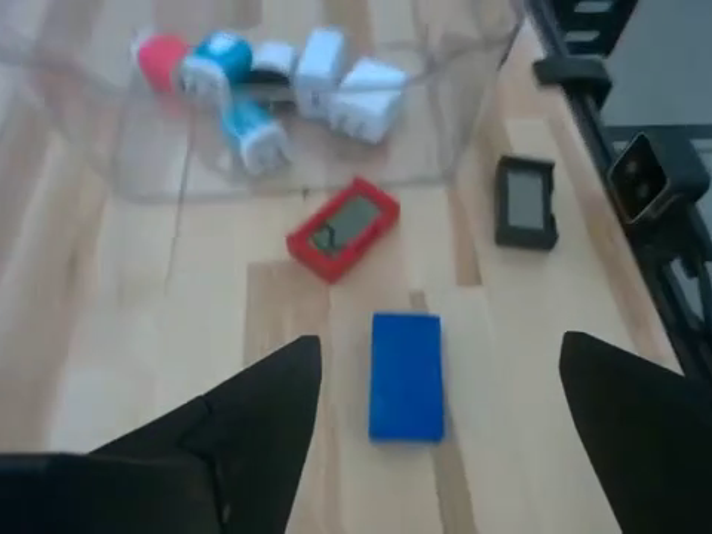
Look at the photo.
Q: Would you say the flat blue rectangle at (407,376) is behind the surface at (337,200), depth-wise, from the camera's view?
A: No.
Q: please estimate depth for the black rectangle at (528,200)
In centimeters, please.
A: 30.2
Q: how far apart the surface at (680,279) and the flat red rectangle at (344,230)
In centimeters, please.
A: 20.8
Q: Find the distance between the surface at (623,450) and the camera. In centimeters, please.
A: 7.8
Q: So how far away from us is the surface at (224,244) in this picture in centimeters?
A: 30.2
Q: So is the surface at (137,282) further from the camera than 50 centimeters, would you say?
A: No.
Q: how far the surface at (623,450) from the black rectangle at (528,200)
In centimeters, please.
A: 24.5
